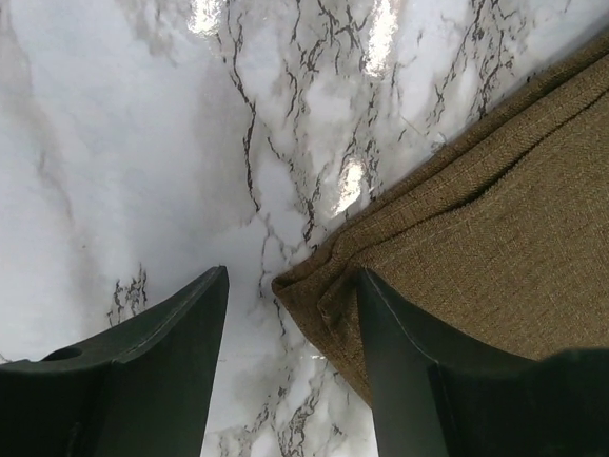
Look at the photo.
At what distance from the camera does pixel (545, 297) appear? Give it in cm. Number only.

18.1

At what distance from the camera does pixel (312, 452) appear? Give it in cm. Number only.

19.1

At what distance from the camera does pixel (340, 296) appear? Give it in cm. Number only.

15.9

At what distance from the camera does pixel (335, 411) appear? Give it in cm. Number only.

18.6

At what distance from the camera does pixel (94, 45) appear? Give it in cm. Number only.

12.2

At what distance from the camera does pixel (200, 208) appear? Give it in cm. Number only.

14.4

